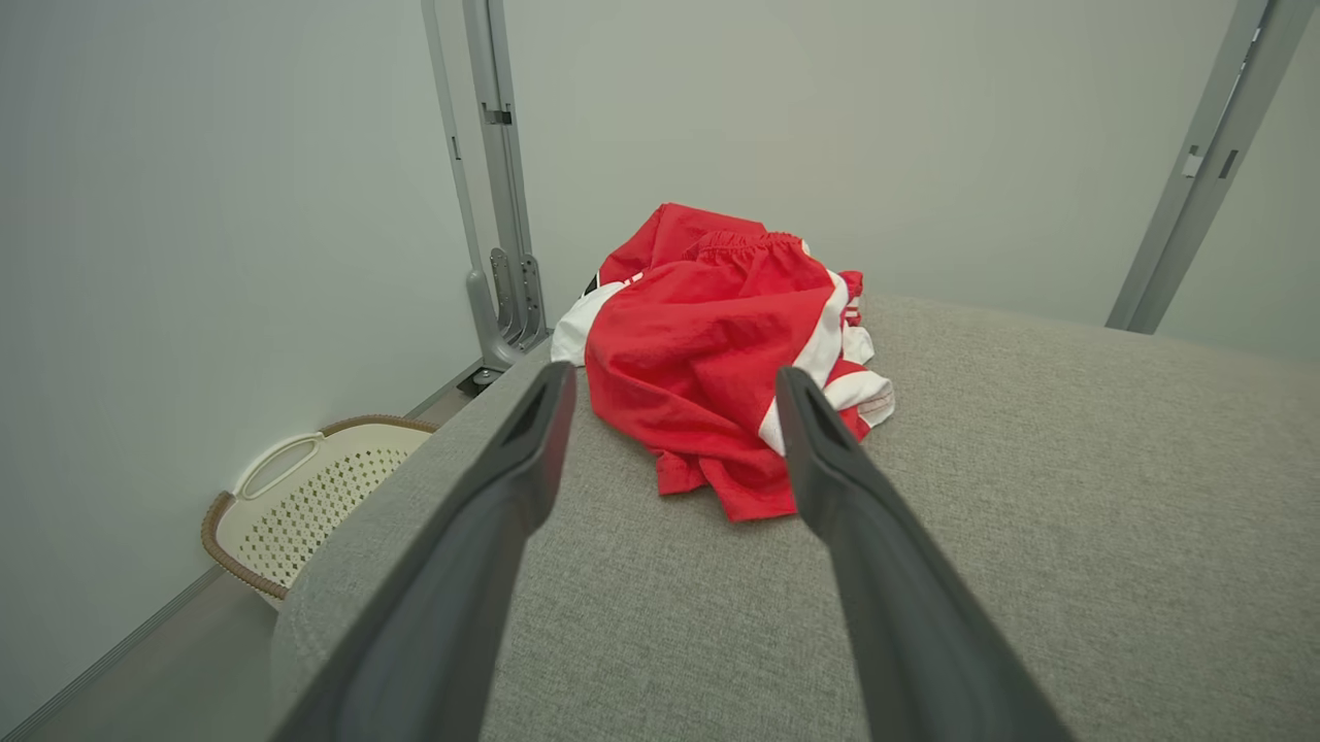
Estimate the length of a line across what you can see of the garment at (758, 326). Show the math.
Real span ≈ 15.2 cm
Edge pixels: (642, 444), (821, 263)
Span in pixels = √((821 - 642)² + (444 - 263)²) = 255 px
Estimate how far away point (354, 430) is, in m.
0.618
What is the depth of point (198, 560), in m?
0.487
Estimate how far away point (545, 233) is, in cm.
81.2
